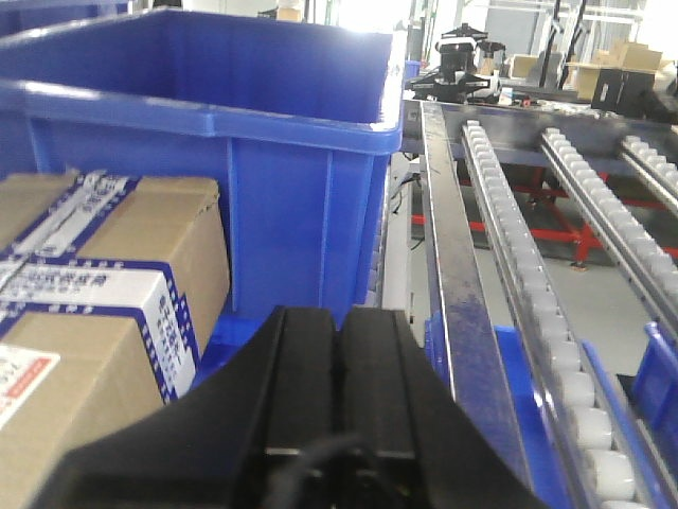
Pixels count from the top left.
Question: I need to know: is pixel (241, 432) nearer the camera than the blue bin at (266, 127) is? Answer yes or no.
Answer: Yes

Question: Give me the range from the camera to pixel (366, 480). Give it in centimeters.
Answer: 7.1 centimeters

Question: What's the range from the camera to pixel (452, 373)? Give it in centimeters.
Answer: 35.8 centimeters

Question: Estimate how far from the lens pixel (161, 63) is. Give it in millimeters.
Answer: 702 millimeters

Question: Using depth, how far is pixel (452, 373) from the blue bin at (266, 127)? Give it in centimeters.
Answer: 20.6 centimeters

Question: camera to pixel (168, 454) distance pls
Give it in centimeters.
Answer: 6.1 centimeters

